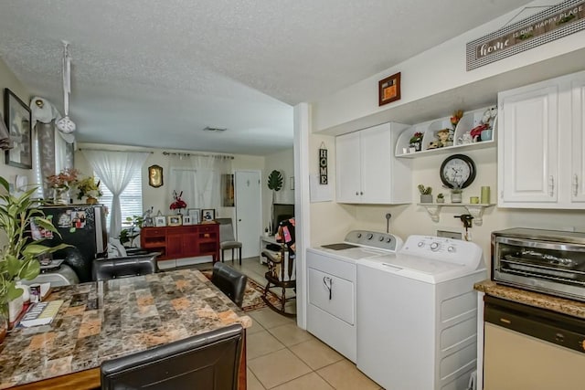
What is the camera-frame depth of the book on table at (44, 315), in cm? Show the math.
Edges: (19, 325), (63, 300)
Actual span across the view ≈ 24.5 cm
Span in the image = √((63 - 19)² + (325 - 300)²) = 51 px
Focal length ≈ 290 px
Depth = focal length · actual span / span in the image = 290 · 24.5 / 51 = 139.3 cm
